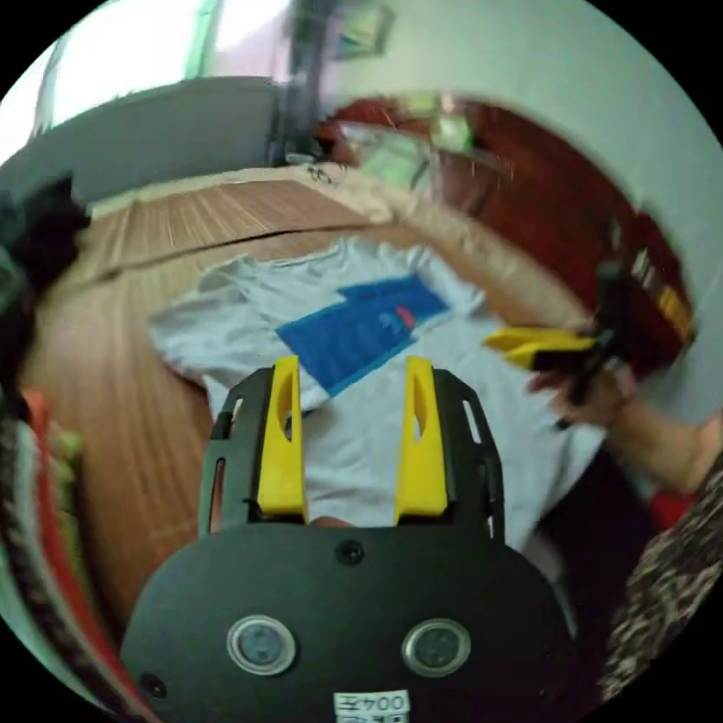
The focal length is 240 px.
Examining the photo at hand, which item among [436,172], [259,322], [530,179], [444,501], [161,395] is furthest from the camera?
[436,172]

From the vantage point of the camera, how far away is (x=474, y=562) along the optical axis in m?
0.042

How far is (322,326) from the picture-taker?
1.465ft

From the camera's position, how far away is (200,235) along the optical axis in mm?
577

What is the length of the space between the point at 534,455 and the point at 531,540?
0.156m

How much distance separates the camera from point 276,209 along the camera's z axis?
31.32 inches

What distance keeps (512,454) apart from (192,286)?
28.06 inches

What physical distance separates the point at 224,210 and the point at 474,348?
0.979 m

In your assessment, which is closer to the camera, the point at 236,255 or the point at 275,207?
the point at 236,255

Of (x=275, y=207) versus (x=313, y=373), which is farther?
(x=275, y=207)

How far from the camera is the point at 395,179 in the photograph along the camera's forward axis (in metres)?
1.206

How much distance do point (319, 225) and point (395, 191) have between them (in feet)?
2.185

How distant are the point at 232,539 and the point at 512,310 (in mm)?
873

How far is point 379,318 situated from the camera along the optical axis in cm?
49.7

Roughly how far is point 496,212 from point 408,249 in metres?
0.603

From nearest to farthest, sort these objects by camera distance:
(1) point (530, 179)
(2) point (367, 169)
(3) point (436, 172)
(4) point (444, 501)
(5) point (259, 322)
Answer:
(4) point (444, 501) < (5) point (259, 322) < (1) point (530, 179) < (3) point (436, 172) < (2) point (367, 169)

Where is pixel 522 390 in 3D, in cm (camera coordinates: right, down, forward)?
(35.3, 6.3, 46.4)

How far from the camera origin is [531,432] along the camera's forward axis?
39.8 cm

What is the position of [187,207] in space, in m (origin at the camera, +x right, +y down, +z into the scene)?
(-0.713, -0.641, 0.724)

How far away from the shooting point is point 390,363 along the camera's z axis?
1.394 ft

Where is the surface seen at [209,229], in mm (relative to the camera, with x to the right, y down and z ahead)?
(-482, -425, 615)

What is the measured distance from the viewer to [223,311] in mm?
394

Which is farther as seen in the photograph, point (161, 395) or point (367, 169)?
point (367, 169)
